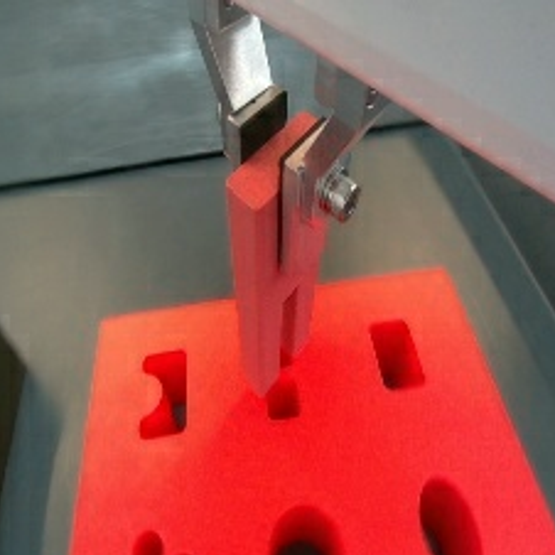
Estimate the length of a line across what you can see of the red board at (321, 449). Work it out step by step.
Actual size ≈ 22.8 cm
Edges: (87, 449), (519, 449)
Size in the image = 519 − 87 = 432 px
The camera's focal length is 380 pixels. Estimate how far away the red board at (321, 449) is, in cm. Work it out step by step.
Depth = focal length × actual size / size in the image = 380 × 22.8 / 432 = 20.1 cm
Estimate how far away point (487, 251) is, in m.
0.326
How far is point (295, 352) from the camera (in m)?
0.205
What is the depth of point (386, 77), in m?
0.074
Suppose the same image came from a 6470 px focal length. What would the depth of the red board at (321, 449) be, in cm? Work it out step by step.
Depth = focal length × actual size / size in the image = 6470 × 22.8 / 432 = 341.5 cm
